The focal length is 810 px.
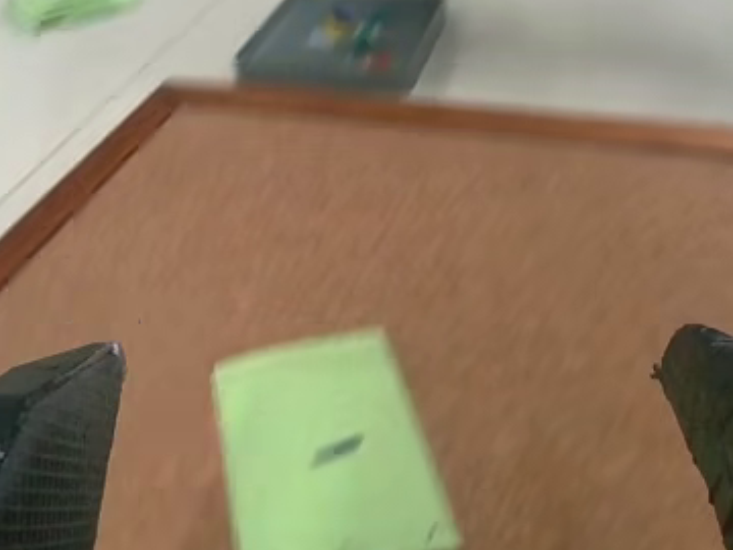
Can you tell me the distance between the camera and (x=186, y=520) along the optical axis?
195 millimetres

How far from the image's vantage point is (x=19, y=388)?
0.078 m

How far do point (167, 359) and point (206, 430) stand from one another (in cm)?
3.3

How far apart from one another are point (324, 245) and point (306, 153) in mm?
63

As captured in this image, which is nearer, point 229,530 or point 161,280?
point 229,530

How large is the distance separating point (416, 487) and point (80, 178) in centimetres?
20.5

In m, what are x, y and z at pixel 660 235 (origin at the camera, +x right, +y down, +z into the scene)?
(0.094, -0.013, 0.262)

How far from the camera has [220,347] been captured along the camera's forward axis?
242 mm

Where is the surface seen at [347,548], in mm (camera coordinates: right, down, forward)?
(-5, 63, 184)

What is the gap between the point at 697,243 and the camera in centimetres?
25.7

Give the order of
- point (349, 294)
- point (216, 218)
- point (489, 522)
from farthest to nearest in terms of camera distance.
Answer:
point (216, 218)
point (349, 294)
point (489, 522)

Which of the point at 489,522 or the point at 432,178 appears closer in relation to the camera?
the point at 489,522

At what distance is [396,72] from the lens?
37.7 centimetres

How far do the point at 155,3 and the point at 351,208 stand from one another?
0.293 metres

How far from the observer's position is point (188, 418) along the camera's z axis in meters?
0.221

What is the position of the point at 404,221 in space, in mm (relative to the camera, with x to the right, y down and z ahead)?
(13, -19, 281)

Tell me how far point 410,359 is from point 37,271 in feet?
0.467

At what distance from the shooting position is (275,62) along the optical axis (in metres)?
0.399

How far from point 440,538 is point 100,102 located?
1.015 ft

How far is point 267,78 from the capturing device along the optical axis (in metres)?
0.387

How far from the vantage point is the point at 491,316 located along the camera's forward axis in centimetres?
24.0

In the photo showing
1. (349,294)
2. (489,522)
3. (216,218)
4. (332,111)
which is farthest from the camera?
(332,111)
